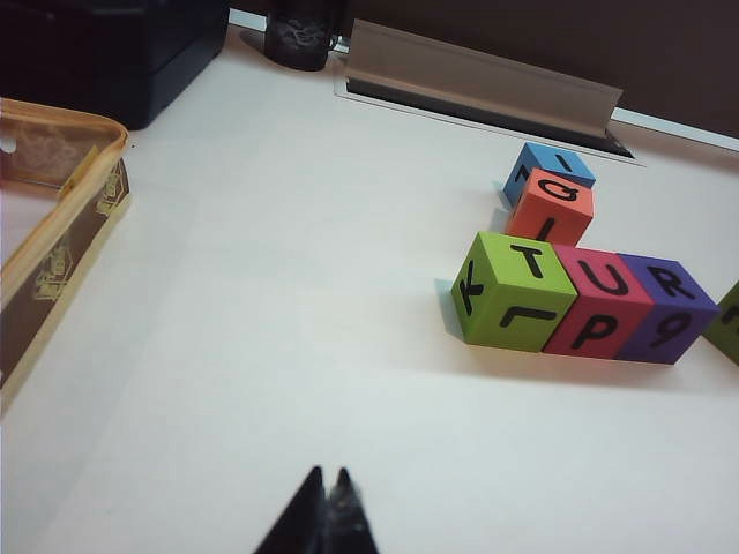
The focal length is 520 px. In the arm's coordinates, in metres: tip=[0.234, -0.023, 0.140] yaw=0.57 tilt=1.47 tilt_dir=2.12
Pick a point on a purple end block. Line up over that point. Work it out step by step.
Purple end block: pixel (684, 311)
Spot straight below the gripper: below the image
Gap right in the image ≈ 0.214 m
Gap up in the image ≈ 0.198 m
Image right, in the arm's axes = (cos(yaw), sin(yaw)) = (cos(0.57), sin(0.57)) = (0.842, 0.540)
Image up, in the arm's axes = (-sin(yaw), cos(yaw)) = (-0.540, 0.842)
Move = gap right · image right + gap up · image up = 0.214 · (0.842, 0.540) + 0.198 · (-0.540, 0.842) = (0.073, 0.282) m
New position = tip + move = (0.234, -0.023) + (0.073, 0.282) = (0.307, 0.259) m
Length of the move = √(0.073² + 0.282²) = 0.291 m
Lined up before the move (within 0.02 m)? 0.291 ≥ 0.02, so no
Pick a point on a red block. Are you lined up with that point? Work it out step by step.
Red block: pixel (612, 305)
Spot straight below the gripper: below the image
Gap right in the image ≈ 0.163 m
Gap up in the image ≈ 0.190 m
Image right, in the arm's axes = (cos(yaw), sin(yaw)) = (cos(0.57), sin(0.57)) = (0.842, 0.540)
Image up, in the arm's axes = (-sin(yaw), cos(yaw)) = (-0.540, 0.842)
Move = gap right · image right + gap up · image up = 0.163 · (0.842, 0.540) + 0.190 · (-0.540, 0.842) = (0.035, 0.248) m
New position = tip + move = (0.234, -0.023) + (0.035, 0.248) = (0.269, 0.225) m
Length of the move = √(0.035² + 0.248²) = 0.250 m
Lined up (within 0.02 m)? 0.250 ≥ 0.02, so no
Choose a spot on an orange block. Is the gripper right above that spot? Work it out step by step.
Orange block: pixel (552, 212)
Spot straight below the gripper: below the image
Gap right in the image ≈ 0.154 m
Gap up in the image ≈ 0.297 m
Image right, in the arm's axes = (cos(yaw), sin(yaw)) = (cos(0.57), sin(0.57)) = (0.842, 0.540)
Image up, in the arm's axes = (-sin(yaw), cos(yaw)) = (-0.540, 0.842)
Move = gap right · image right + gap up · image up = 0.154 · (0.842, 0.540) + 0.297 · (-0.540, 0.842) = (-0.031, 0.333) m
New position = tip + move = (0.234, -0.023) + (-0.031, 0.333) = (0.203, 0.310) m
Length of the move = √((-0.031)² + 0.333²) = 0.334 m
Lined up (within 0.02 m)? 0.334 ≥ 0.02, so no
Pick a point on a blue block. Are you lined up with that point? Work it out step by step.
Blue block: pixel (560, 162)
Spot straight below the gripper: below the image
Gap right in the image ≈ 0.178 m
Gap up in the image ≈ 0.376 m
Image right, in the arm's axes = (cos(yaw), sin(yaw)) = (cos(0.57), sin(0.57)) = (0.842, 0.540)
Image up, in the arm's axes = (-sin(yaw), cos(yaw)) = (-0.540, 0.842)
Move = gap right · image right + gap up · image up = 0.178 · (0.842, 0.540) + 0.376 · (-0.540, 0.842) = (-0.053, 0.413) m
New position = tip + move = (0.234, -0.023) + (-0.053, 0.413) = (0.181, 0.390) m
Length of the move = √((-0.053)² + 0.413²) = 0.416 m
Lined up (within 0.02 m)? 0.416 ≥ 0.02, so no
